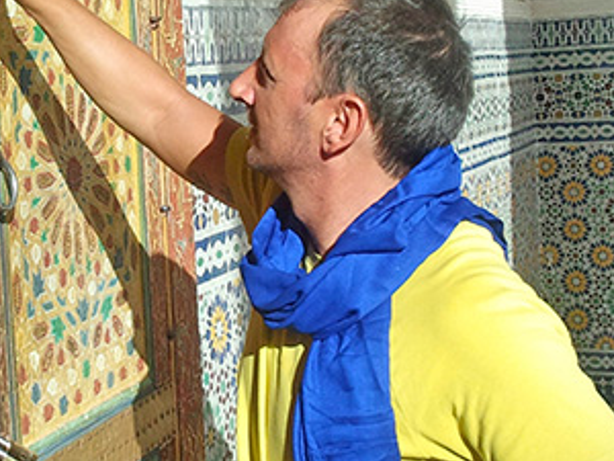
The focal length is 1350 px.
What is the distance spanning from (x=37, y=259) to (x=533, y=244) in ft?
12.5

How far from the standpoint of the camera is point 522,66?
16.6ft

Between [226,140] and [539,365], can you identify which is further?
[226,140]

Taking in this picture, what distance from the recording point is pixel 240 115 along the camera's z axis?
2.46m

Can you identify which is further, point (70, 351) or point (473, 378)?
point (70, 351)

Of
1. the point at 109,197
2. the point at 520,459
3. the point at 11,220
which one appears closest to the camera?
the point at 520,459

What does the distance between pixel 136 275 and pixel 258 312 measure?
1.55 ft

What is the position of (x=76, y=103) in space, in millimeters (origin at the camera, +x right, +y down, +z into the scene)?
(-286, -159, 1666)

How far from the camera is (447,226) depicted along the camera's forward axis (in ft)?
4.23

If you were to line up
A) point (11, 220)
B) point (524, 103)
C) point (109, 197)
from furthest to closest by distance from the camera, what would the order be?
point (524, 103) > point (109, 197) > point (11, 220)

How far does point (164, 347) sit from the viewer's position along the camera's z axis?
1.91 meters

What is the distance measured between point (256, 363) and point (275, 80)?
305mm

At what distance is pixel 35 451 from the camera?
1531 mm

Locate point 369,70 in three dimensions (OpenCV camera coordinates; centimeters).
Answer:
(6, -15, 131)

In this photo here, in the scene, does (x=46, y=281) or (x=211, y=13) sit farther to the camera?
(x=211, y=13)

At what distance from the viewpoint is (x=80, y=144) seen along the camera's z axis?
168 centimetres

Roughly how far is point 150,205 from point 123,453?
0.35 meters

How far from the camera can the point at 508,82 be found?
15.8 ft

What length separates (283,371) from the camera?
1375 millimetres

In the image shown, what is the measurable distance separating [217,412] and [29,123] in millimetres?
932

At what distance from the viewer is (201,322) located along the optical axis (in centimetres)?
226

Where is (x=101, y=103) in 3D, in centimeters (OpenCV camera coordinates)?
(-25, -15, 162)

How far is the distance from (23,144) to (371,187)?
1.38 feet
